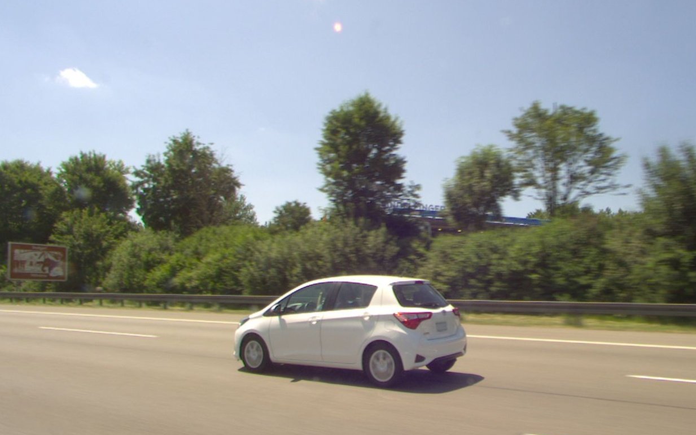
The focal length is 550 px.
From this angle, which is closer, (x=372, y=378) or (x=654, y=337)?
(x=372, y=378)

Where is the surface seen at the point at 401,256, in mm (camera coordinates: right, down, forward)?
(2747, 1907, 27954)

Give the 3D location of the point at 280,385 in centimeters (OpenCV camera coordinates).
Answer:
(-92, 224, 771)

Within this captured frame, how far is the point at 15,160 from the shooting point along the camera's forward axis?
57240mm

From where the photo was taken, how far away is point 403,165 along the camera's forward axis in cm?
3066

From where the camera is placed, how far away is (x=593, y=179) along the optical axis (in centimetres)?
2513

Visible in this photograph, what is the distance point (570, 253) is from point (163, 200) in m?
33.2

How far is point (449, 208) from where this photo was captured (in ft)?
89.0

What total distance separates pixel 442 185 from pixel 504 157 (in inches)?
158

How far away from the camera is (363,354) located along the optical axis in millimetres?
7587

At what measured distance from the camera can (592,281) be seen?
797 inches

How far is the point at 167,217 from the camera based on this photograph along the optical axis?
144 feet

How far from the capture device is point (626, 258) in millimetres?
19810

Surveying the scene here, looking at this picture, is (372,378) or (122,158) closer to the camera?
(372,378)

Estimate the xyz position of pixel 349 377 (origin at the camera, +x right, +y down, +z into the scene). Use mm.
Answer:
(31, 2291, 8136)

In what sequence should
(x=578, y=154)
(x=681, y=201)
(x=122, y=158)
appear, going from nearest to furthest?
(x=681, y=201) → (x=578, y=154) → (x=122, y=158)

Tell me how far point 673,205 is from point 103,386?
1918 centimetres

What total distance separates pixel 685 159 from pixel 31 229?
54100mm

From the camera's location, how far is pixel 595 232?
21.3 meters

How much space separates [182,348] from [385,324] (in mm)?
6228

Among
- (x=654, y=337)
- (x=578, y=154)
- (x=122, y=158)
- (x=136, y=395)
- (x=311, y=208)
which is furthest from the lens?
(x=122, y=158)

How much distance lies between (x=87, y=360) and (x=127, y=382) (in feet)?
9.07

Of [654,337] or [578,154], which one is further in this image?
[578,154]
